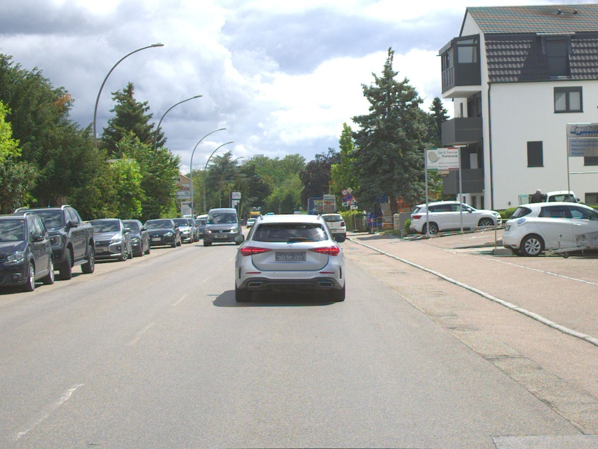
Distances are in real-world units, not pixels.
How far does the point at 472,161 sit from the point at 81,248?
4380cm

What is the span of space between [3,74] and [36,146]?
10.8ft

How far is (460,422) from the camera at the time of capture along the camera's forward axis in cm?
926

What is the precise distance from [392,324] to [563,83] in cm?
5271

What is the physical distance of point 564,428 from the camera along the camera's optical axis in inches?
348

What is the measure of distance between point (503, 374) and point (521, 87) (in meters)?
57.0

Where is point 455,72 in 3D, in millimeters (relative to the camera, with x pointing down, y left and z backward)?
(-8735, -9073, -74134)

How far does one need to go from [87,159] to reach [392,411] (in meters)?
40.1

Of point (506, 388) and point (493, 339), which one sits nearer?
point (506, 388)

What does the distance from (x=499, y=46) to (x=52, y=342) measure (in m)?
55.4

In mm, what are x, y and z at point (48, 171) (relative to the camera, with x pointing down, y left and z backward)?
(-1774, 8465, -43346)

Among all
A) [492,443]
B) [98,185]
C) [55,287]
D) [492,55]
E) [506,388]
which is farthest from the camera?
[492,55]

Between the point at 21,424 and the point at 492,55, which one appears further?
the point at 492,55

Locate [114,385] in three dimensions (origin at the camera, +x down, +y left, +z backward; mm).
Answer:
(1367, 1581, -10990)

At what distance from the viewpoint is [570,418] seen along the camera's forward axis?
9267mm

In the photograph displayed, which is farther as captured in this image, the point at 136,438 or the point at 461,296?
the point at 461,296

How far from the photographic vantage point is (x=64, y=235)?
101ft

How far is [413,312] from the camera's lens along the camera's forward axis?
61.3 ft

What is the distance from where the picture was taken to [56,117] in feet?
157

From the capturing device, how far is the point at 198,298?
22.0 meters

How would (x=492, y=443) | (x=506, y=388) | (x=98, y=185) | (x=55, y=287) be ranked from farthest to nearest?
(x=98, y=185), (x=55, y=287), (x=506, y=388), (x=492, y=443)

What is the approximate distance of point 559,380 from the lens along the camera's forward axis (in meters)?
11.3

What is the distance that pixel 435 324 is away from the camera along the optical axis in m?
16.6
